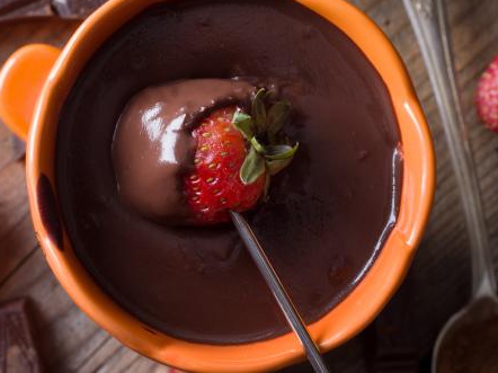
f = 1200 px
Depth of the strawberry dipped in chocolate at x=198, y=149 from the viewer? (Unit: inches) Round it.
11 in.
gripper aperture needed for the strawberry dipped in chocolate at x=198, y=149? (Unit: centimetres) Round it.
4 cm.
